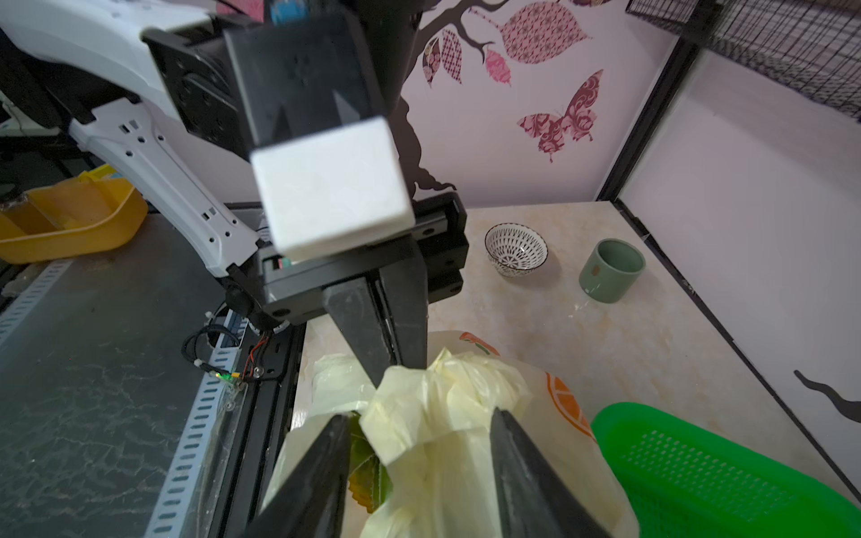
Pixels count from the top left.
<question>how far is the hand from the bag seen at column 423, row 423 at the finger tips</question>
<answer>0.3 inches</answer>
